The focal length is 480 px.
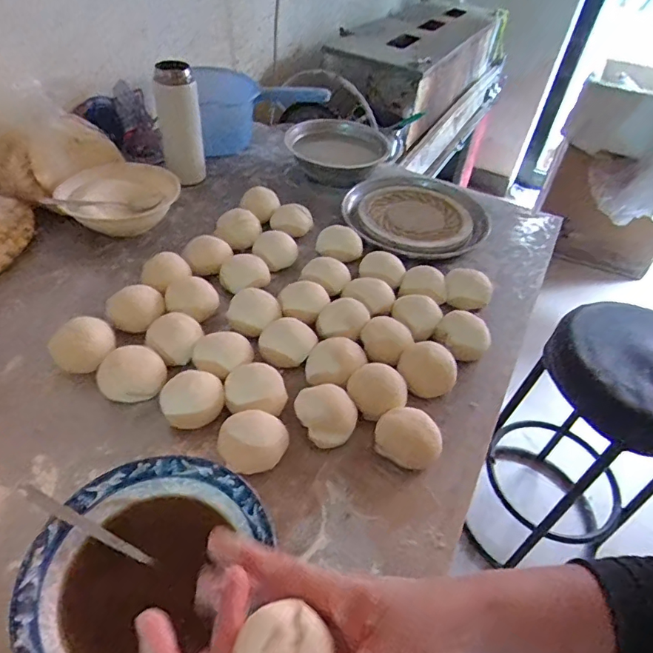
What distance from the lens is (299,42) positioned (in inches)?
49.80

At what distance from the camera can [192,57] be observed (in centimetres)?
96.8

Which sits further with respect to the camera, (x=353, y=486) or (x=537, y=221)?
(x=537, y=221)

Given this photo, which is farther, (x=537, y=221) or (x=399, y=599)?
(x=537, y=221)

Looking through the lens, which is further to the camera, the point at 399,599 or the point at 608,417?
the point at 608,417

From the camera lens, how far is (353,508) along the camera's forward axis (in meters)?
0.435

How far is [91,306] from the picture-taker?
1.952 ft

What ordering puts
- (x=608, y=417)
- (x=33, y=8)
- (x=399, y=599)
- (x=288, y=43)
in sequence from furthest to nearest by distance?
(x=288, y=43) > (x=608, y=417) > (x=33, y=8) > (x=399, y=599)

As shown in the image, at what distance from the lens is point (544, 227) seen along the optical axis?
0.814 meters

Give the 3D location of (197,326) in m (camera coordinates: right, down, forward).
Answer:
(-0.147, 0.000, 0.539)

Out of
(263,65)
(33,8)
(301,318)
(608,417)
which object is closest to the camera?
(301,318)

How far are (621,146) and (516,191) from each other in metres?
0.812

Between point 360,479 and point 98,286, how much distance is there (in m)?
0.418

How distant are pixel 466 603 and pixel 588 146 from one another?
78.17 inches

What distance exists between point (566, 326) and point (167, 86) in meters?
0.784

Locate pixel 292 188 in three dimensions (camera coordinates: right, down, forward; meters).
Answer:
(-0.062, -0.247, 0.850)

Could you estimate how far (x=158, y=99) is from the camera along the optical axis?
2.370 feet

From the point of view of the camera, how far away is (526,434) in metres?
1.429

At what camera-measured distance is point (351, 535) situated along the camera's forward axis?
1.369 feet

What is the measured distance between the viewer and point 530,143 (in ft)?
7.277

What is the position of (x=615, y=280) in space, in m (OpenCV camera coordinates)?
(1.452, -0.232, 2.386)

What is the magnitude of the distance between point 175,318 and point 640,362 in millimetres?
793

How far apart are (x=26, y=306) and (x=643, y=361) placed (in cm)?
97.1
